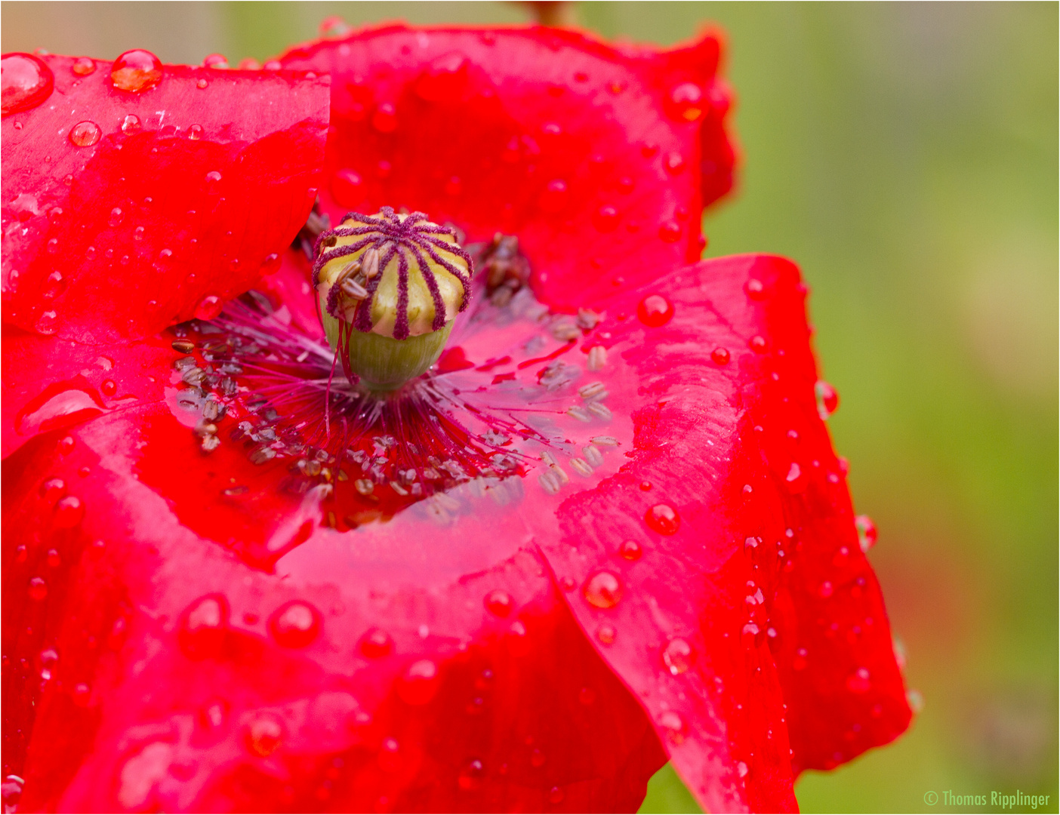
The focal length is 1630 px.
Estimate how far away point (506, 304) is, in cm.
11.3
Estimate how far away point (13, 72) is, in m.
0.090
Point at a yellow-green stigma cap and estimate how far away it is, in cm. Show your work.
Location: (389, 291)
Edge pixels: (387, 389), (391, 209)
Apparent size = √((391 − 387)² + (389 − 209)²) = 180 px
True size ≈ 1.1 cm
Distance = focal length × true size / apparent size = 1630 × 1.1 / 180 = 10.0 cm
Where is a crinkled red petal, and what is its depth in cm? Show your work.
Location: (533, 143)
Edge pixels: (282, 60), (731, 185)
Apparent size = √((731 − 282)² + (185 − 60)²) = 466 px
True size ≈ 3.3 cm
Distance = focal length × true size / apparent size = 1630 × 3.3 / 466 = 11.5 cm
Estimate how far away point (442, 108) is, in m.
0.114
